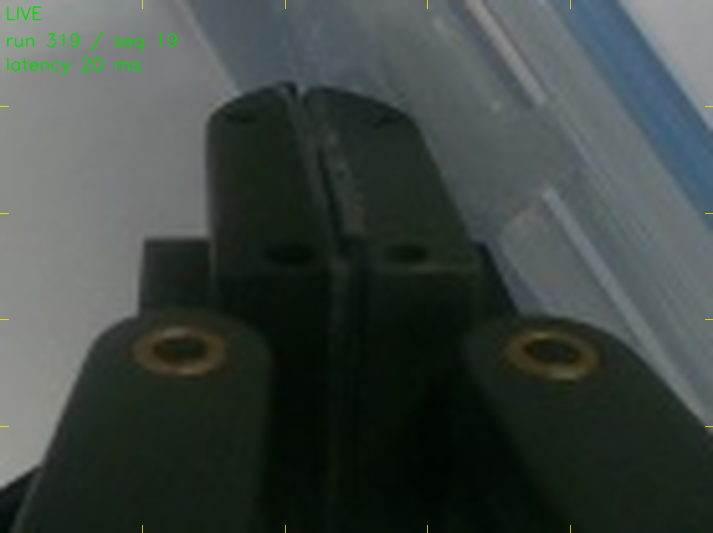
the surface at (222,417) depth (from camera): 0.07 meters
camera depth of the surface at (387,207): 0.09 meters
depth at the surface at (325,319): 0.09 meters
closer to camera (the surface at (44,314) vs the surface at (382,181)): the surface at (382,181)
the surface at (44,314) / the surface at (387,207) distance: 0.05 meters
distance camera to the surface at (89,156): 0.14 meters
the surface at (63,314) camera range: 0.13 meters
